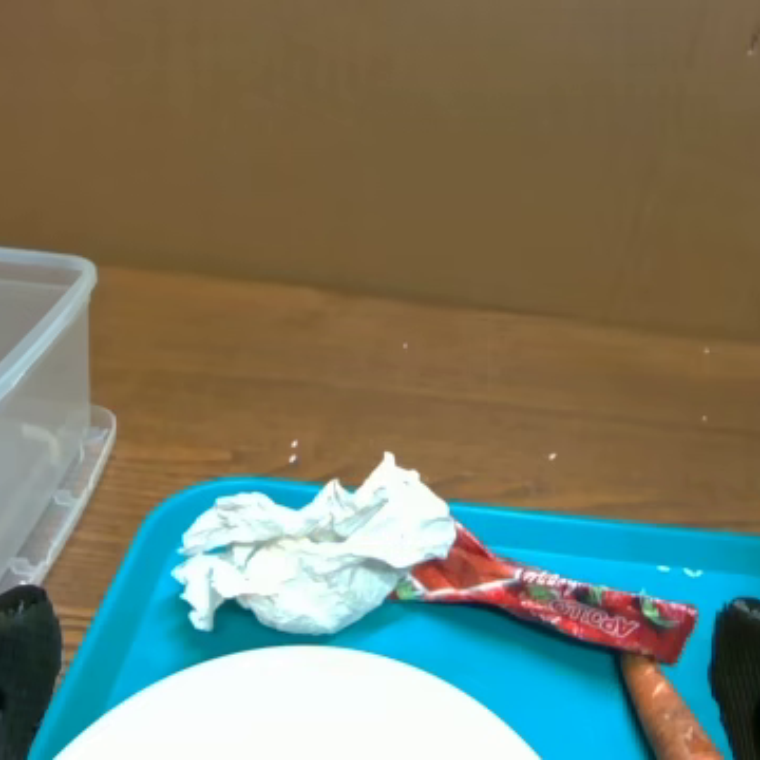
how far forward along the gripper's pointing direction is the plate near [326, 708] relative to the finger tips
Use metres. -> 0.098
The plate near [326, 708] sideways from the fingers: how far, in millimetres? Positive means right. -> -22
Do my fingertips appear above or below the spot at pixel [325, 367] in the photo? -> below
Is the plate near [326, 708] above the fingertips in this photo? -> no
